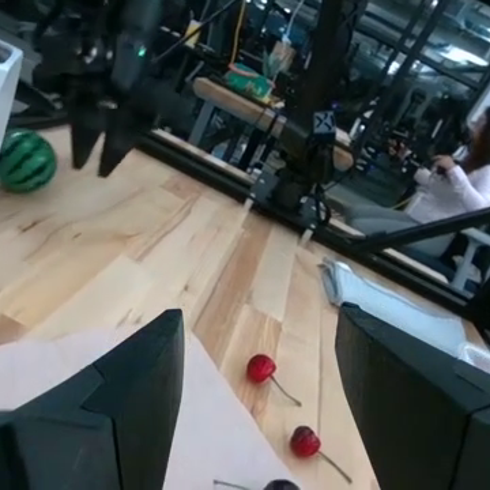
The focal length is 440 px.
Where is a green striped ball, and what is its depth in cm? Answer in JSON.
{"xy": [26, 168], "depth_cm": 42.8}
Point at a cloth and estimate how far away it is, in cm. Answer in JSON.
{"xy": [437, 328], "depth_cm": 57.5}
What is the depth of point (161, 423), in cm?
8.1
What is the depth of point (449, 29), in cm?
374.1
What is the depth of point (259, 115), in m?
2.004
